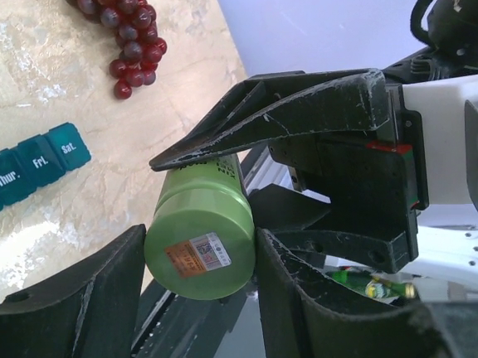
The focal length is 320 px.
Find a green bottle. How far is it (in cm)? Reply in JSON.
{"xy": [200, 237], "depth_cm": 13.3}
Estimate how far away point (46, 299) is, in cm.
6.8
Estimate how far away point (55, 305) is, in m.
0.062
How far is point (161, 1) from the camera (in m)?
0.439
